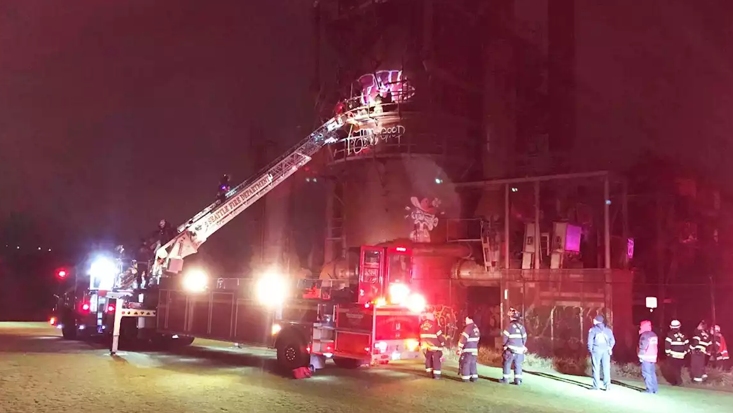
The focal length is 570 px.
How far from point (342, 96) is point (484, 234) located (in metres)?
11.5

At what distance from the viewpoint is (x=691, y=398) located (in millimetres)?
12379

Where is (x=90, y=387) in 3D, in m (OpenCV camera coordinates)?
(-5.38, 3.52, 11.12)

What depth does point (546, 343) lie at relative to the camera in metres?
20.2

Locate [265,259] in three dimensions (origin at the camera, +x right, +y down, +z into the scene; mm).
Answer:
(-7155, 3778, 40562)

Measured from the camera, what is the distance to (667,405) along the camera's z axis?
37.6 feet

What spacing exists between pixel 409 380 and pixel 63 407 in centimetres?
734

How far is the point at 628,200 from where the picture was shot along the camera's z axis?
77.8ft

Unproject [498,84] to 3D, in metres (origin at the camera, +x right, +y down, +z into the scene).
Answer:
(6.17, -5.70, 26.88)

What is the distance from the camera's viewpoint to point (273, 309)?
582 inches

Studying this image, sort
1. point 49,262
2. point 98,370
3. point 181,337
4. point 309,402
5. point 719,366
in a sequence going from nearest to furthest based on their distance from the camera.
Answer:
point 309,402
point 98,370
point 719,366
point 181,337
point 49,262

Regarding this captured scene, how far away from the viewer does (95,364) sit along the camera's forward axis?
1433 centimetres

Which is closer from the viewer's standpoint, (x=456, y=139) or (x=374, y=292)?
(x=374, y=292)

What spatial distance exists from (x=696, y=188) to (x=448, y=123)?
35.0ft

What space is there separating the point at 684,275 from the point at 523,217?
25.0 feet

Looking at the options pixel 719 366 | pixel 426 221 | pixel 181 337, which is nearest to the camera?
pixel 719 366

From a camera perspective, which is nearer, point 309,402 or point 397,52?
point 309,402

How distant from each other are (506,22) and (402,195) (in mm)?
10479

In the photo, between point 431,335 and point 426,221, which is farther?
point 426,221

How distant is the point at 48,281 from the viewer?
38710 mm

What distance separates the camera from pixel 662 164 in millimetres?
22667

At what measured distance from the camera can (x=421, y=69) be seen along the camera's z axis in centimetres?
2727

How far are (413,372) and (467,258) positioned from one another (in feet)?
32.3
